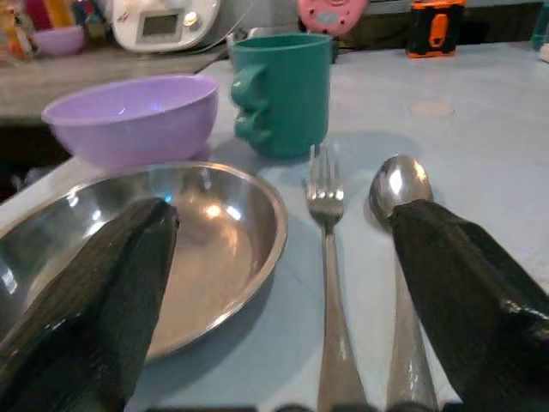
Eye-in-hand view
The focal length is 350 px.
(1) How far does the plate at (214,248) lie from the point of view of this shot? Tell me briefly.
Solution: The plate at (214,248) lies at roughly 20.5 centimetres from the camera.
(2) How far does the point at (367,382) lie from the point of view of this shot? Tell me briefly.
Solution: The point at (367,382) lies at roughly 13.6 centimetres from the camera.
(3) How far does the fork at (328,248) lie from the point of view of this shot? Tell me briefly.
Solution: The fork at (328,248) lies at roughly 20.0 centimetres from the camera.
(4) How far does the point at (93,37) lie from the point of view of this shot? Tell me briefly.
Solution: The point at (93,37) lies at roughly 104.5 centimetres from the camera.
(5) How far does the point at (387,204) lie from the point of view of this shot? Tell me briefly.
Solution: The point at (387,204) lies at roughly 21.7 centimetres from the camera.
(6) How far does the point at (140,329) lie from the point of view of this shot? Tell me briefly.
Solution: The point at (140,329) lies at roughly 7.3 centimetres from the camera.
